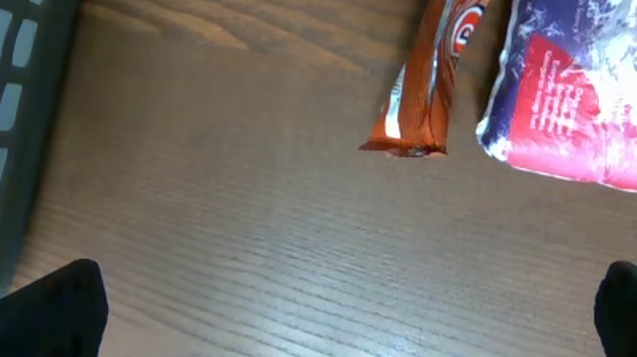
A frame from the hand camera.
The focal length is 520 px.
The side-to-side move that centers the gripper on the orange-red foil packet at (x=410, y=130) is 3 centimeters to the right.
The approach-axis offset between the TCP and the orange-red foil packet at (x=410, y=130) is 16 centimeters.
